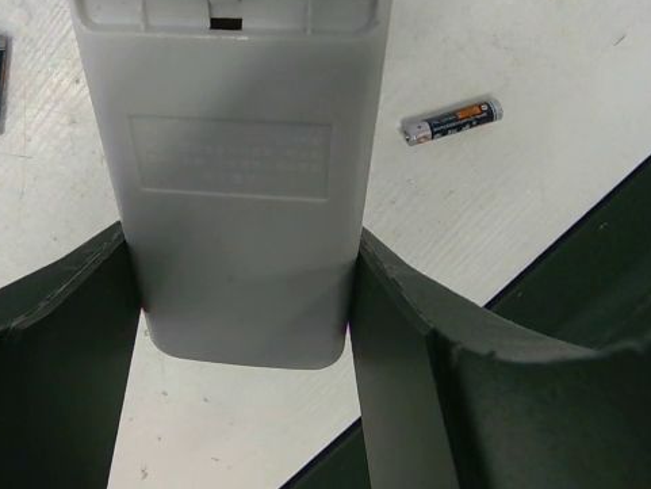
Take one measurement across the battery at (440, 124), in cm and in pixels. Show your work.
Actual size ≈ 4.4 cm
Opposite edges: (402, 133), (500, 111)
Apparent size = √((500 − 402)² + (133 − 111)²) = 100 px
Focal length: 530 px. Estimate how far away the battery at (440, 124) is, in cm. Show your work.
Depth = focal length × actual size ÷ apparent size = 530 × 4.4 ÷ 100 = 23.3 cm
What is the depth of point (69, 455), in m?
0.092
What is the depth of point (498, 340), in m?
0.072
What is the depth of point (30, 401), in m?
0.077
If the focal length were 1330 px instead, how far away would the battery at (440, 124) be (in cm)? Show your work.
Depth = focal length × actual size ÷ apparent size = 1330 × 4.4 ÷ 100 = 58.5 cm
